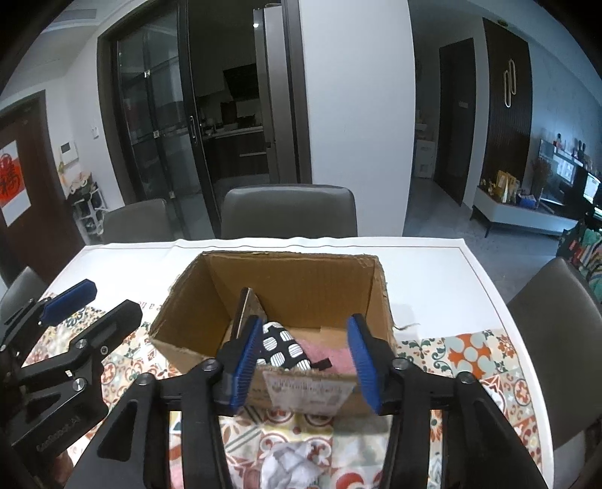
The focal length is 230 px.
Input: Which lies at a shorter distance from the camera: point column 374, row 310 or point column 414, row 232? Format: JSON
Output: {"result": "point column 374, row 310"}
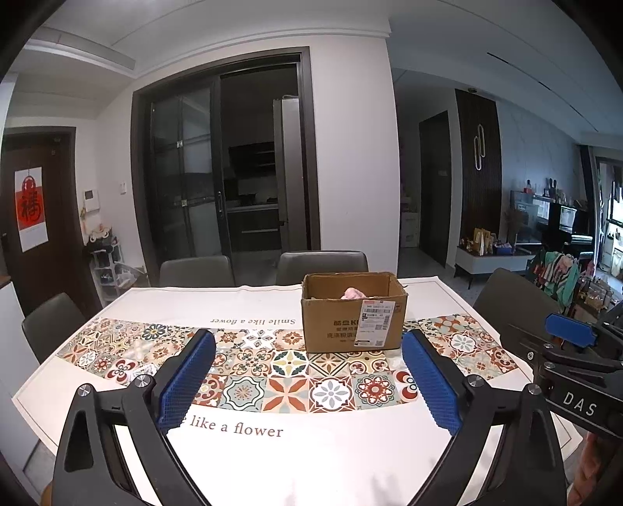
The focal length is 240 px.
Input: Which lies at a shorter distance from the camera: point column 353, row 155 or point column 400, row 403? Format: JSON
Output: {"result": "point column 400, row 403"}
